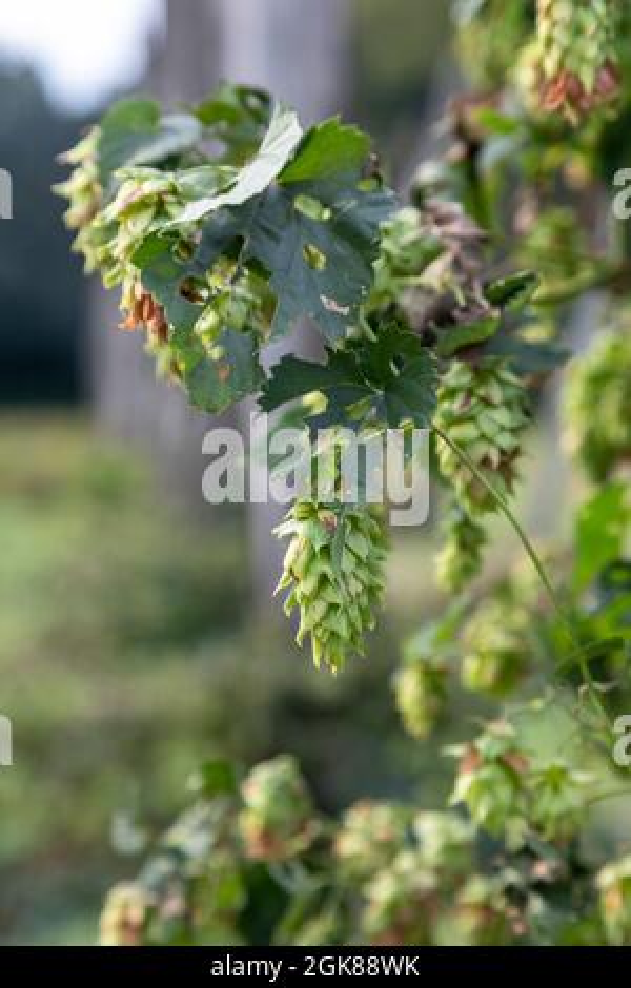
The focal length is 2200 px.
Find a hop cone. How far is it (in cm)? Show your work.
Location: (333, 577)
Edge pixels: (329, 507), (337, 671)
Size in the image = sqrt((337 - 329)^2 + (671 - 507)^2) = 164 px
Physical size: about 4.0 cm
Depth = focal length * physical size / size in the image = 2200 * 4.0 / 164 = 53.7 cm
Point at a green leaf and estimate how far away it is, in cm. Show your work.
Location: (364, 381)
Edge pixels: (263, 385), (436, 379)
Size in the image = sqrt((436 - 263)^2 + (385 - 379)^2) = 173 px
Physical size: about 4.5 cm
Depth = focal length * physical size / size in the image = 2200 * 4.5 / 173 = 57.2 cm
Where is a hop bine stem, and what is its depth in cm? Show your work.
Location: (539, 574)
Edge pixels: (436, 427), (608, 734)
Size in the image = sqrt((608 - 436)^2 + (734 - 427)^2) = 352 px
Physical size: about 9.8 cm
Depth = focal length * physical size / size in the image = 2200 * 9.8 / 352 = 61.2 cm
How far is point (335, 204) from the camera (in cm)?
58.8
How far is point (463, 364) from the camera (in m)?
0.633
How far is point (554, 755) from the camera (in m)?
0.668
